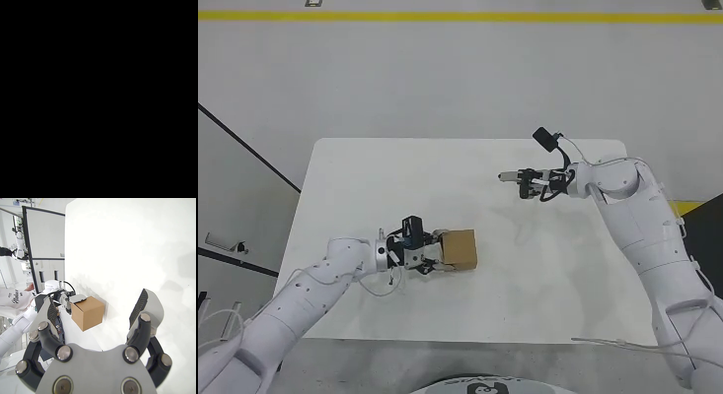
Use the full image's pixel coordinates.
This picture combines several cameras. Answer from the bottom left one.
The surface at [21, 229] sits 149 cm from the camera.
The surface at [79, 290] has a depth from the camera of 50 cm.
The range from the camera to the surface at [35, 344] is 7 cm.
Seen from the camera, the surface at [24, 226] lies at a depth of 58 cm.
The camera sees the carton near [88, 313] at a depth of 27 cm.
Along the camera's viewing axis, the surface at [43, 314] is 9 cm out.
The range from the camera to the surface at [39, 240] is 68 cm.
